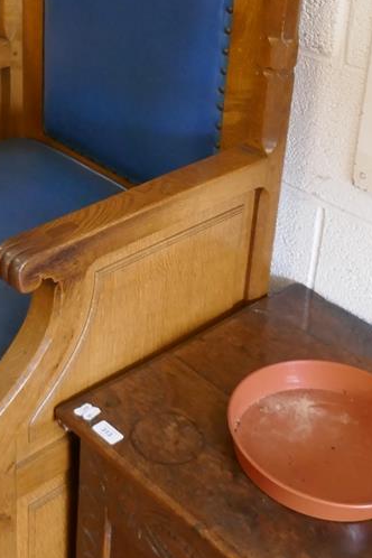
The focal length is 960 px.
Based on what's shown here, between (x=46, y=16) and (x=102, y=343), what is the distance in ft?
2.10

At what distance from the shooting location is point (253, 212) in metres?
1.40

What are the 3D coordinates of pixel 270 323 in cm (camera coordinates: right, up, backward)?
(12, -6, -145)

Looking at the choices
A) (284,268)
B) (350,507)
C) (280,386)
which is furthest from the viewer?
(284,268)

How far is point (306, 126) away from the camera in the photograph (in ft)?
4.78

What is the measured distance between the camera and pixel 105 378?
1301 millimetres

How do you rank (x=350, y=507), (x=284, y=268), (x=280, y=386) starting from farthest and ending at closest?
1. (x=284, y=268)
2. (x=280, y=386)
3. (x=350, y=507)

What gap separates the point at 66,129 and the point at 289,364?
59cm

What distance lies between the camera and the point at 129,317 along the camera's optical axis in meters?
1.28

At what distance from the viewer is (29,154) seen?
163 cm

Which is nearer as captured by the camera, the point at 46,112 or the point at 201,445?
the point at 201,445

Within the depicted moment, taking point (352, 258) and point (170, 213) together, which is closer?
point (170, 213)

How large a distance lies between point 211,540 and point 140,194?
41 cm

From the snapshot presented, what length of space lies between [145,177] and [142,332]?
311 mm

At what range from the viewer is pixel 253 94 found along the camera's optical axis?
1329 mm

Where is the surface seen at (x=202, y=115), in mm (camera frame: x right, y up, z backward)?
(25, 238, -1403)

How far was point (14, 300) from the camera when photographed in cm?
130

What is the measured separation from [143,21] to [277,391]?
22.3 inches

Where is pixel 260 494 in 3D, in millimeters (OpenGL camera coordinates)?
(82, -241, -1161)

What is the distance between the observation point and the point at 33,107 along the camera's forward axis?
67.5 inches

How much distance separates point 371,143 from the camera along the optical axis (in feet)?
4.53

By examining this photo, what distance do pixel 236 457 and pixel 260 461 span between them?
0.03 metres

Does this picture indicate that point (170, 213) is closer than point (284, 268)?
Yes
